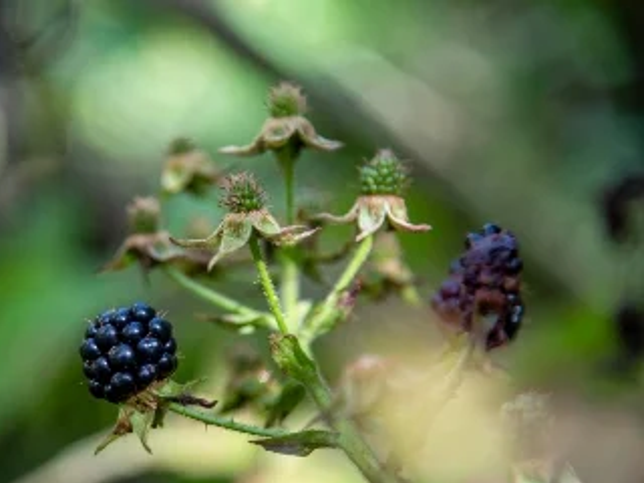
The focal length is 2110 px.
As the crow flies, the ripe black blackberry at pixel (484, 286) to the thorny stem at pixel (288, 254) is 4.1 centimetres.
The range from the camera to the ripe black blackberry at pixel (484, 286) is 31.9 centimetres.
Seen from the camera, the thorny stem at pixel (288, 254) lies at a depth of 35.0 centimetres.
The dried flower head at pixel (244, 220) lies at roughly 31.9 centimetres from the camera.
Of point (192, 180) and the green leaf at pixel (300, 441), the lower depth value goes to the green leaf at pixel (300, 441).
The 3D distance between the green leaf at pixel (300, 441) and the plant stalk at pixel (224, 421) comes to 1.2 centimetres.
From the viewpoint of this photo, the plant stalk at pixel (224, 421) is 30.5 centimetres away.
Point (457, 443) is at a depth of 30.9 centimetres.
